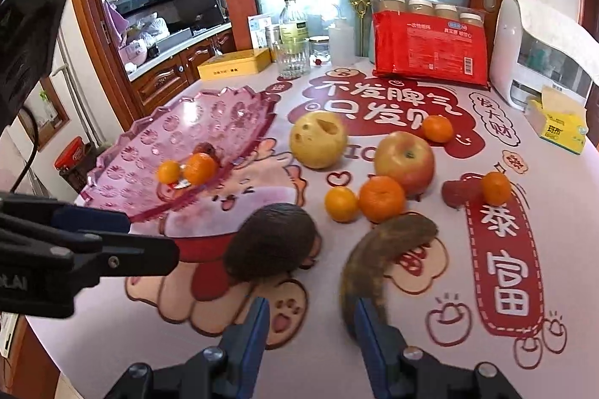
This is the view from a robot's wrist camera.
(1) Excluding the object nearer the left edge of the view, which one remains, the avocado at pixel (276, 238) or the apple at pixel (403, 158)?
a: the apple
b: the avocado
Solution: a
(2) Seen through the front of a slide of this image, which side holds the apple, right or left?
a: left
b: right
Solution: b
